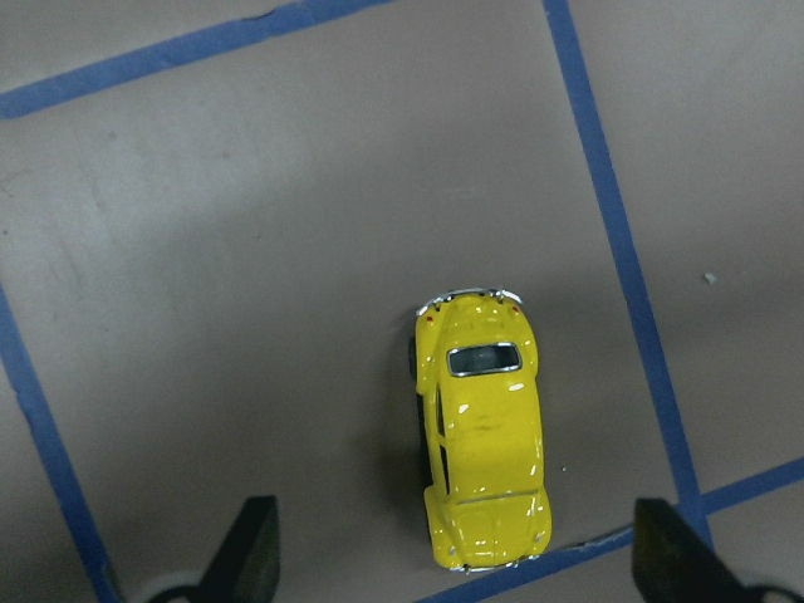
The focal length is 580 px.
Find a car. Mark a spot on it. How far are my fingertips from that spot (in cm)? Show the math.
Where the fingertips would meet: pixel (450, 512), depth ≈ 16.0 cm
Car: pixel (472, 354), depth ≈ 20.8 cm
Forward = object depth − fingertip depth = 20.8 − 16.0 = 4.8 cm
Right of the fingertips ≈ 1.2 cm
Down from the fingertips ≈ -3.9 cm
Straight-line distance = √(forward² + right² + down²) = √(4.8² + 1.2² + (-3.9)²) = 6.3 cm
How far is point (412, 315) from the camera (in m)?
0.235
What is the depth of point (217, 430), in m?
0.232
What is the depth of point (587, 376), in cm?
24.4
